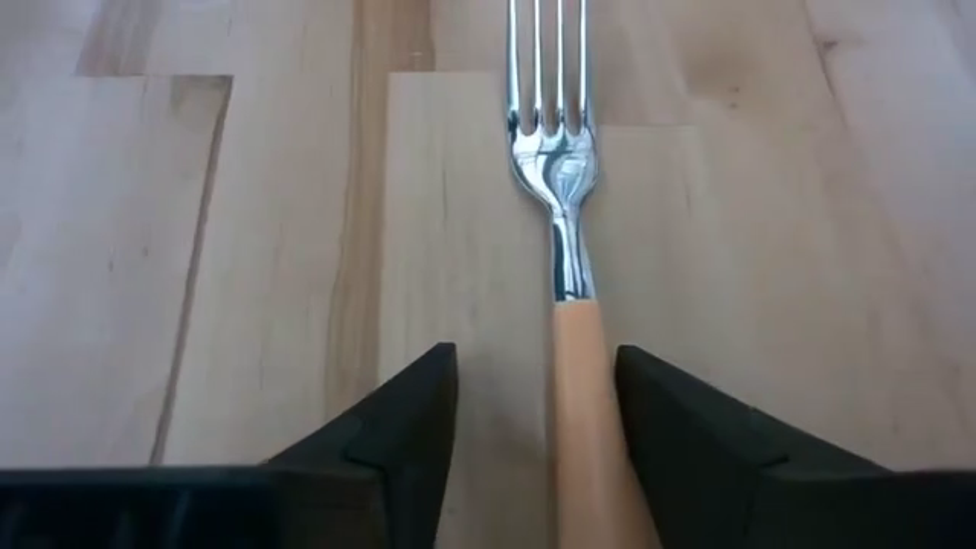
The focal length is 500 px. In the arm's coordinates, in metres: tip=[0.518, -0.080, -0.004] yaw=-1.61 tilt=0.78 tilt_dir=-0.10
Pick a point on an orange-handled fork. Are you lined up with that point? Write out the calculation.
Orange-handled fork: pixel (587, 412)
Where the gripper would land if it went straight down: (536, 367)
Error right in the picture: about 0.009 m
Error up in the picture: about -0.011 m
Picture right, in the arm's axes = (cos(yaw), sin(yaw)) = (cos(-1.61), sin(-1.61)) = (-0.039, -0.999)
Picture up, in the arm's axes = (-sin(yaw), cos(yaw)) = (0.999, -0.039)
Move = error right * picture right + error up * picture up = 0.009 * (-0.039, -0.999) + (-0.011) * (0.999, -0.039) = (-0.011, -0.009) m
Goal = tip + move = (0.518, -0.080) + (-0.011, -0.009) = (0.507, -0.089) m
Distance to move = sqrt((-0.011)^2 + (-0.009)^2) = 0.014 m
Lined up (within 0.02 m)? 0.014 < 0.02, so yes
